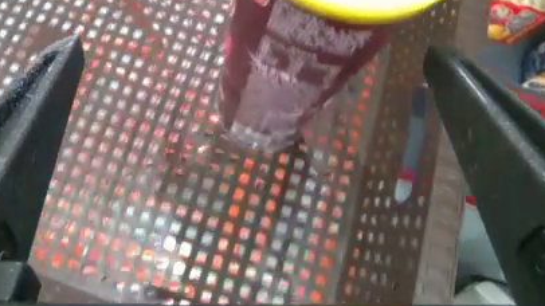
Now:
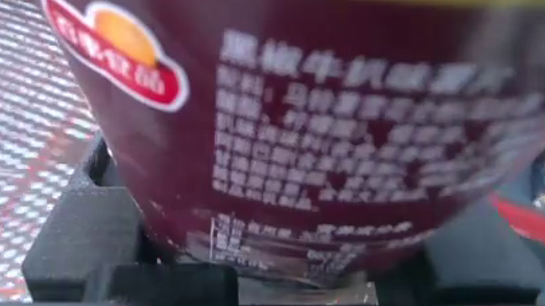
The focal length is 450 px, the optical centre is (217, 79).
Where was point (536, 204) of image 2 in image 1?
[524, 86]
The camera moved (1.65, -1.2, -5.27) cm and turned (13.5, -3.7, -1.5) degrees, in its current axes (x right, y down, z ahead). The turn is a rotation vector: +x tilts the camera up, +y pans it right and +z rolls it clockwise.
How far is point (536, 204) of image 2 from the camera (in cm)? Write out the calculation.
Same point in image 1: (524, 86)
Lens distortion: small
Without the rotation = (524, 86) rotated by (-13.5, 3.7, 1.5) degrees = (579, 207)
Shift in x = 579 - 536 = 43 px
Pixels from centre = 579 - 217 = 362 px
Depth = (focal length * move right - pixels from centre * move ahead) / shift = (450 * 1.65 - 362 * (-5.27)) / 43 = (742.5 - (-1907.74)) / 43 = 2650.24 / 43 = 61.6 cm
